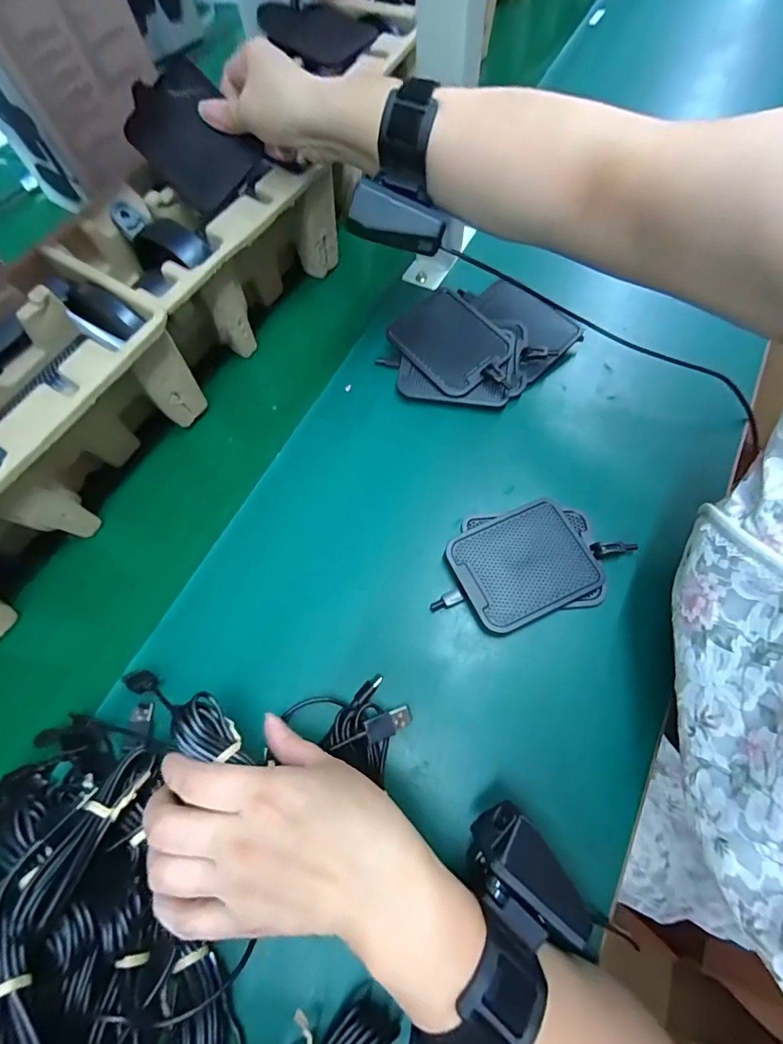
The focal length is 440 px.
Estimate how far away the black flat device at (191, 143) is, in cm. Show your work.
Endpoints: (137, 81), (232, 202)
Physical size ≈ 12.7 cm
Size in the image = √((232 - 137)² + (202 - 81)²) = 154 px
Distance = focal length × physical size / size in the image = 440 × 12.7 / 154 = 36.3 cm
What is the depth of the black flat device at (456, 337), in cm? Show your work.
Endpoints: (404, 312), (478, 384)
Physical size ≈ 9.3 cm
Size in the image = √((478 - 404)² + (384 - 312)²) = 103 px
Distance = focal length × physical size / size in the image = 440 × 9.3 / 103 = 39.7 cm
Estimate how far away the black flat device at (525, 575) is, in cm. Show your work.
Endpoints: (464, 596), (588, 544)
Physical size ≈ 10.0 cm
Size in the image = √((588 - 464)² + (596 - 544)²) = 134 px
Distance = focal length × physical size / size in the image = 440 × 10.0 / 134 = 32.8 cm
